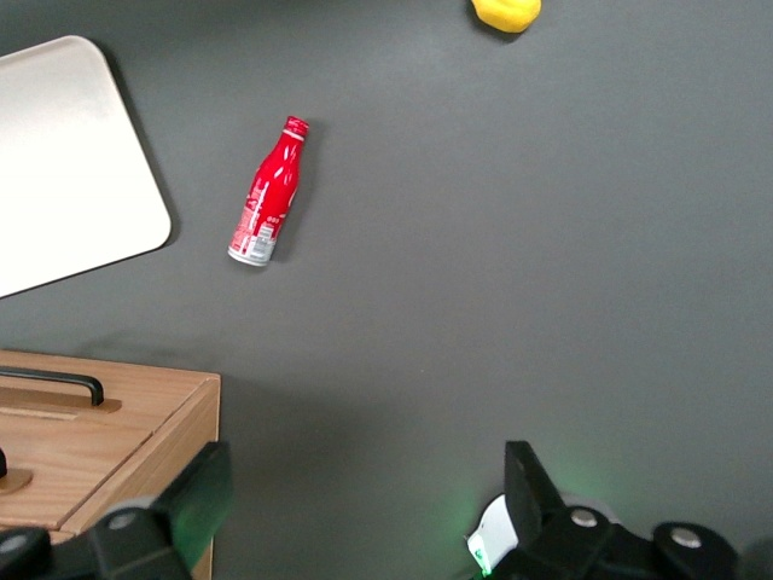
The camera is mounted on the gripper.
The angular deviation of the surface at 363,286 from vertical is 90°.
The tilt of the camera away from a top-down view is 12°.
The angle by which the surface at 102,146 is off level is 1°.
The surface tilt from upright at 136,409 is 2°.
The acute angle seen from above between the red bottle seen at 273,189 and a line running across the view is 67°.
